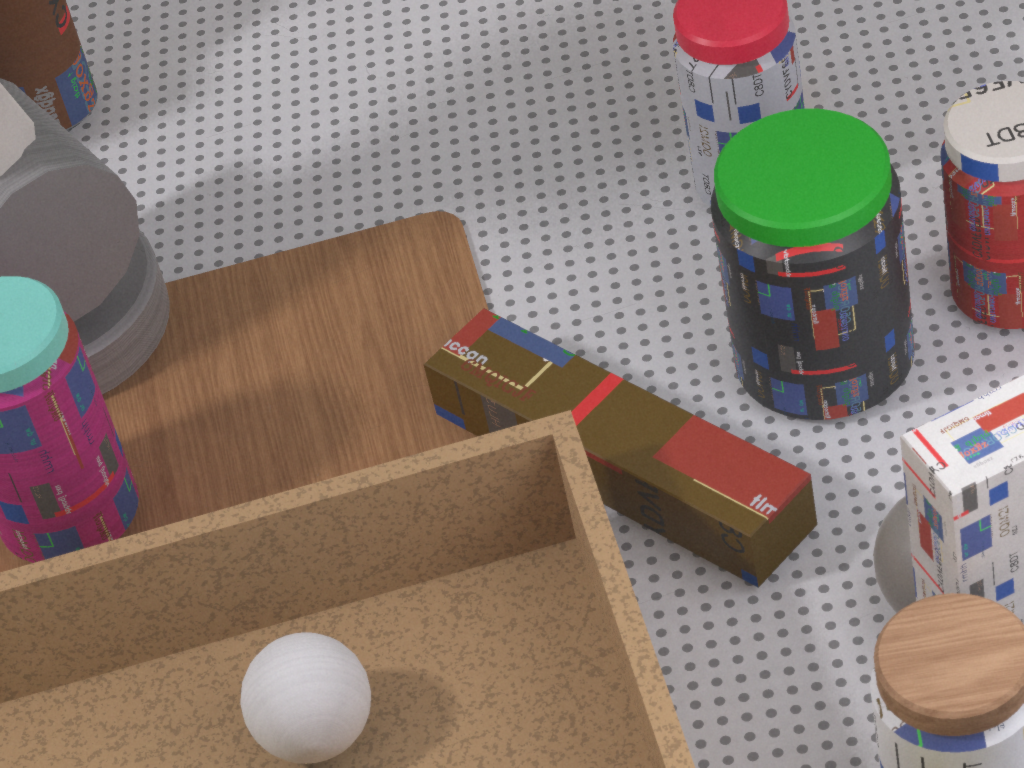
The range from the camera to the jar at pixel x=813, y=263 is 1.31 m.
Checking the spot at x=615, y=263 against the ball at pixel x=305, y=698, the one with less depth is the ball at pixel x=305, y=698.
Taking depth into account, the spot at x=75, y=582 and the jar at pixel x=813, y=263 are 0.36 m apart.
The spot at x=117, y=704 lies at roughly 1.34 m from the camera.
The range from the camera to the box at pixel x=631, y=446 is 1.35 m.
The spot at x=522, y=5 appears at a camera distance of 1.64 m.
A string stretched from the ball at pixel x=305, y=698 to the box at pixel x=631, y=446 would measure 0.20 m.
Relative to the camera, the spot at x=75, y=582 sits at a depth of 1.30 m.
